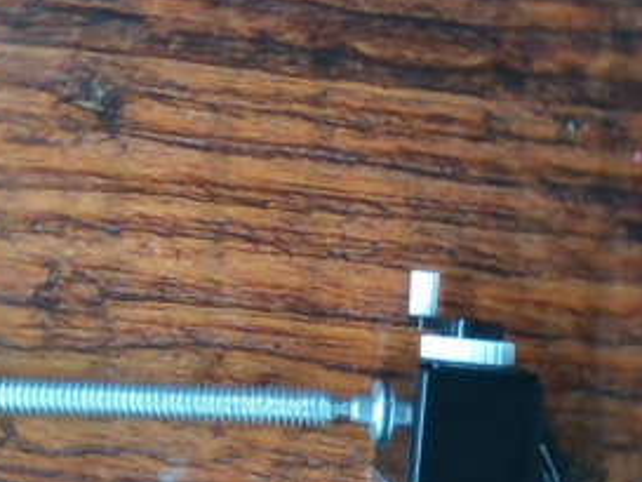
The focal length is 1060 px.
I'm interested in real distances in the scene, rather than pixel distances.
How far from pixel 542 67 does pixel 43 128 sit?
0.204 meters

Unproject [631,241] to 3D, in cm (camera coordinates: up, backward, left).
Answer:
(0.0, -44.2, -12.9)

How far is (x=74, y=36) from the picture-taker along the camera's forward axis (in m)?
0.428

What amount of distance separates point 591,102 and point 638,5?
4.5 centimetres

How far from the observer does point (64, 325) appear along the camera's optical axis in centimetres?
42.1

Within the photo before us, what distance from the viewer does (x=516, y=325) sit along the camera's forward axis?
17.17 inches

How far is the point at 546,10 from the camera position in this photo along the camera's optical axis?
1.460 feet

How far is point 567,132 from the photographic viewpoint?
44.3cm

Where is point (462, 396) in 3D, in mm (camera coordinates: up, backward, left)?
(-51, -349, -47)

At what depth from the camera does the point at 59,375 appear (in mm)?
420

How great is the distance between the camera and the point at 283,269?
0.430m

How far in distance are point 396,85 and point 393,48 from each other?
0.051ft

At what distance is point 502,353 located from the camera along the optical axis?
1.189ft

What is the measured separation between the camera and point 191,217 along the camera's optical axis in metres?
0.428

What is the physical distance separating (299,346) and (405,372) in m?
0.045

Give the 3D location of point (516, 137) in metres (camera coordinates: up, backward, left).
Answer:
(0.043, -0.441, -0.081)

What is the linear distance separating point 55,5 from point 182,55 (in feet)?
0.176

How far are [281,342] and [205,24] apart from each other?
0.132 metres
